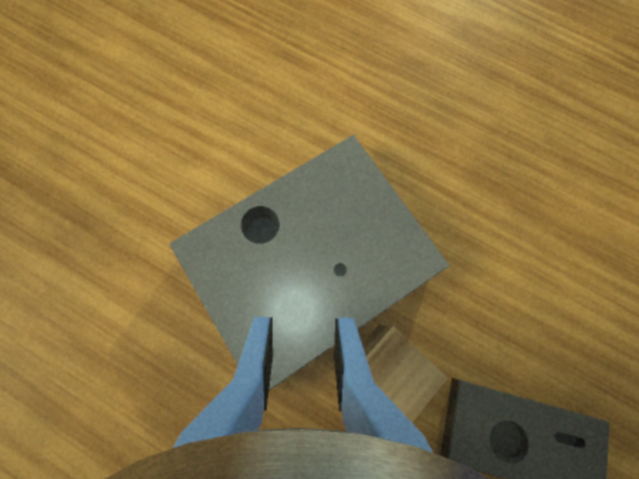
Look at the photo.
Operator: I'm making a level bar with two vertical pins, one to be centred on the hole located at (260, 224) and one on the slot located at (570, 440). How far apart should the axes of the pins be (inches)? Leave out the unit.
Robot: 6
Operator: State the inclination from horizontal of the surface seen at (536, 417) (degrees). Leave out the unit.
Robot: 0
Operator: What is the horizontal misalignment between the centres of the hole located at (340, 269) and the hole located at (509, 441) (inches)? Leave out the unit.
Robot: 4
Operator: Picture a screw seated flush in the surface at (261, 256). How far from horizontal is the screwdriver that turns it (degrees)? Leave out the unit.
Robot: 90
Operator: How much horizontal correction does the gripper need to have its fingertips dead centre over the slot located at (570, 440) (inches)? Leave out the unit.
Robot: 5
